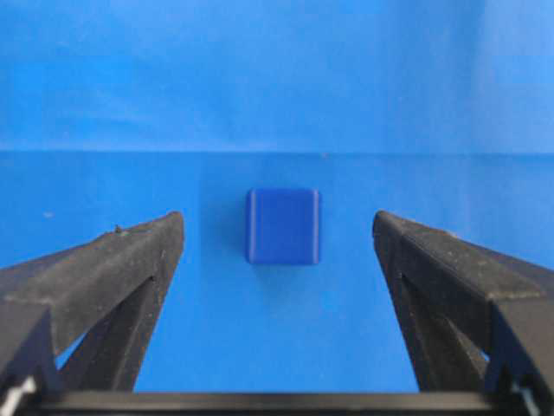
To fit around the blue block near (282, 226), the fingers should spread 0.039m.
